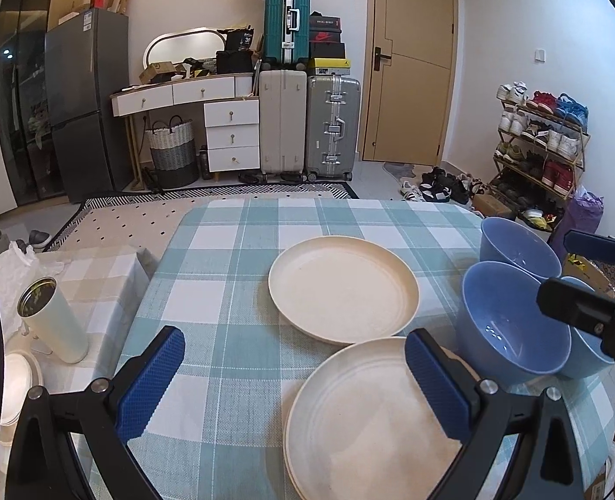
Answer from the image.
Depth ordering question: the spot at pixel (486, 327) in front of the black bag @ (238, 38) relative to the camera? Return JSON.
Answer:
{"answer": true}
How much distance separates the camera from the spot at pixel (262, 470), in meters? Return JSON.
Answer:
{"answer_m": 0.189}
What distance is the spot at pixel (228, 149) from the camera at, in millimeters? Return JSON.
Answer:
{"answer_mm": 1765}
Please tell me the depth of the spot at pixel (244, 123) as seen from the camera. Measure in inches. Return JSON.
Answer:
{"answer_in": 65.8}
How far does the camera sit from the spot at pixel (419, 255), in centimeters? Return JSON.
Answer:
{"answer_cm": 48.7}
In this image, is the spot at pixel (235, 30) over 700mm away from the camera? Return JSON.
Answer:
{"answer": true}
